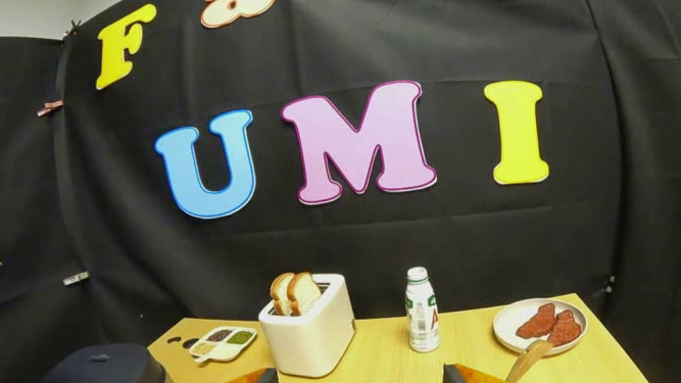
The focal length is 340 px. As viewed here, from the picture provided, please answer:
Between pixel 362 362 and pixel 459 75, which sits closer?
pixel 362 362

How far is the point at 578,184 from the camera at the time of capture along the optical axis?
722mm

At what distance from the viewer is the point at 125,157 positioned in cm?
87.8

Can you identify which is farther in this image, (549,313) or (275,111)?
(275,111)

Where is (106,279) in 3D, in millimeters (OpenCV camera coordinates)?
(-820, 313, 881)

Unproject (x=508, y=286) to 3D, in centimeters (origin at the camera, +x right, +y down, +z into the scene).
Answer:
(46.5, 28.8, 78.0)

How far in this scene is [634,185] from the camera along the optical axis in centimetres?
64.6

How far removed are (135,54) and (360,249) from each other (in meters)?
1.02

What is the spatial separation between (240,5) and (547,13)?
3.014 feet

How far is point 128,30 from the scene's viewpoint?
32.42 inches

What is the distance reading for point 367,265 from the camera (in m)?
0.84

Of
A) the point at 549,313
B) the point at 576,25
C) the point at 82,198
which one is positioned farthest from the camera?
the point at 82,198

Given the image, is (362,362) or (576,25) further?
(576,25)

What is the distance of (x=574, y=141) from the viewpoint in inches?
28.17

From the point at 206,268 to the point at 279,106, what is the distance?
57.1 centimetres

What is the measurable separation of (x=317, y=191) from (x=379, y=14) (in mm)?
583

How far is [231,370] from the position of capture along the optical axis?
0.58 m

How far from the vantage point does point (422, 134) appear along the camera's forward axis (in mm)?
787

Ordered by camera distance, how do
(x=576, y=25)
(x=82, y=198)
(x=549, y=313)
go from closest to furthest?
1. (x=549, y=313)
2. (x=576, y=25)
3. (x=82, y=198)

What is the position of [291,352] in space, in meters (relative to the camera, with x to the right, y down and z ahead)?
(-0.095, 0.333, 0.529)

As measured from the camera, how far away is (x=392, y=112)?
794mm

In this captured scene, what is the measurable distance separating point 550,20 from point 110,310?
70.77 inches

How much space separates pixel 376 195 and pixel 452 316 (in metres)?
0.39
